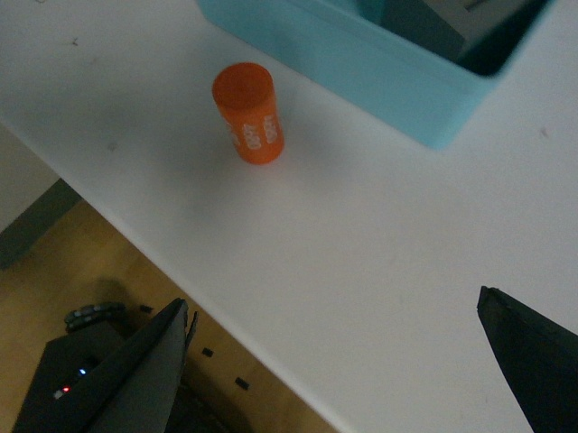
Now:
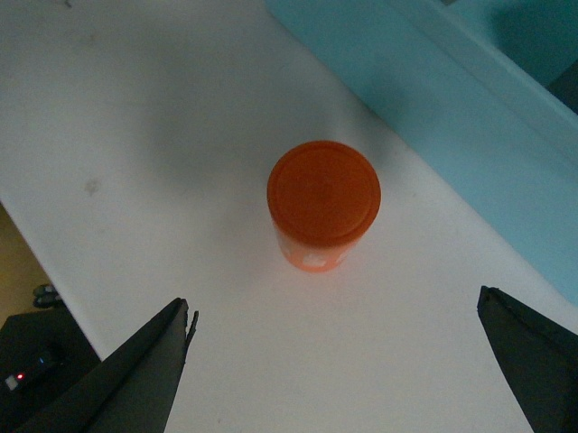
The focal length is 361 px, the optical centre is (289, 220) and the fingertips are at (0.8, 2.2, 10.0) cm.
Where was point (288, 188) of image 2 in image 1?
[222, 87]
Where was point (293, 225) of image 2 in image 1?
[229, 103]
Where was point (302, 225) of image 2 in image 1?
[233, 101]
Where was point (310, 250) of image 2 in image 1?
[242, 117]
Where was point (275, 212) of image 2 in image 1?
[218, 100]
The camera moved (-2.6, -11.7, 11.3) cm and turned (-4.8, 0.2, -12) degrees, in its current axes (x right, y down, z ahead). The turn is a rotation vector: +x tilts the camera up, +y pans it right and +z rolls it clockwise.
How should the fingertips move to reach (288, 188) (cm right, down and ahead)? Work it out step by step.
In image 1: (222, 87)
Lens distortion: small
With the camera's turn undone = (222, 87) rotated by (4.8, -0.2, 12) degrees = (252, 40)
Disparity in y = 40 - 188 = -148 px
Pixels from centre = 40 - 220 = -180 px
Depth = (focal length * move down - pixels from centre * move ahead) / disparity = (361 * (-11.7) - (-180) * 11.3) / (-148) = (-4223.7 - (-2034)) / (-148) = -2189.7 / (-148) = 14.8 cm
Right of the camera = (x - centre x) * depth / focal length = (288 - 289) * 14.8 / 361 = 0.0 cm
Down from the camera = (y - centre y) * depth / focal length = (188 - 220) * 14.8 / 361 = -1.3 cm
From the fingertips = (right, down, depth) - fingertips = (0.0, -1.3, 14.8) - (0.8, 2.2, 10.0) = (-0.8, -3.5, 4.8) cm
Between the fingers? no
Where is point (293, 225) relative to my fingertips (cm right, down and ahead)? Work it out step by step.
In image 1: (229, 103)
Lens distortion: small
With the camera's turn undone = (229, 103) rotated by (4.8, -0.2, 12) degrees = (255, 58)
Disparity in y = 58 - 225 = -167 px
Pixels from centre = 58 - 220 = -162 px
Depth = (focal length * move down - pixels from centre * move ahead) / disparity = (361 * (-11.7) - (-162) * 11.3) / (-167) = (-4223.7 - (-1830.6)) / (-167) = -2393.1 / (-167) = 14.3 cm
Right of the camera = (x - centre x) * depth / focal length = (293 - 289) * 14.3 / 361 = 0.2 cm
Down from the camera = (y - centre y) * depth / focal length = (225 - 220) * 14.3 / 361 = 0.2 cm
From the fingertips = (right, down, depth) - fingertips = (0.2, 0.2, 14.3) - (0.8, 2.2, 10.0) = (-0.6, -2.0, 4.3) cm
Between the fingers? no
